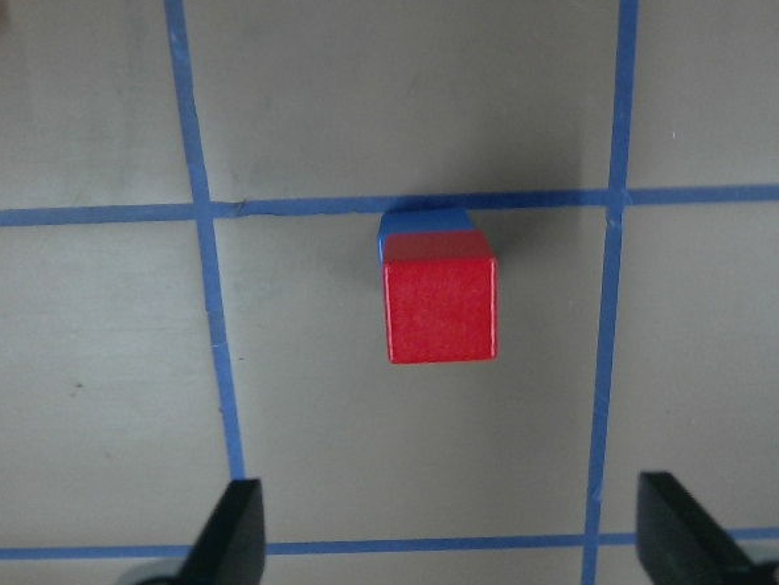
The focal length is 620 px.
For alignment with the blue block at [446, 220], the direction of travel is right.
For the fingertips to be even with the red block at [441, 274], the arm must advance 4.3 in.
The gripper's vertical error to the blue block at [446, 220], expressed in its own frame, is 2.5 in up.
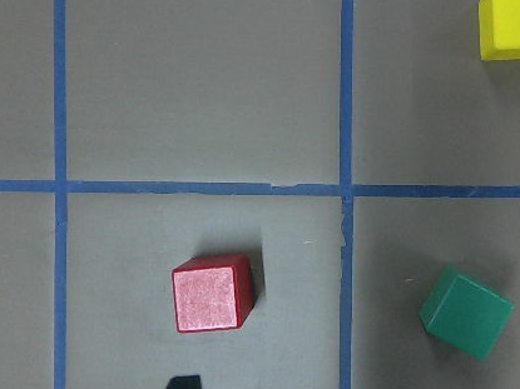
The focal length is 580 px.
For alignment with the red block at [214, 293], the direction of travel is left.
For the fingertips to be even with the red block at [214, 293], the arm must advance 10.4 in.
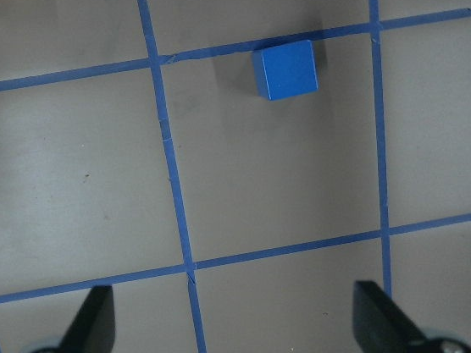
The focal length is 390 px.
For alignment with the blue block at [285, 73], the direction of travel is right.
For the fingertips to be even with the blue block at [285, 73], the arm must advance 9.0 in.
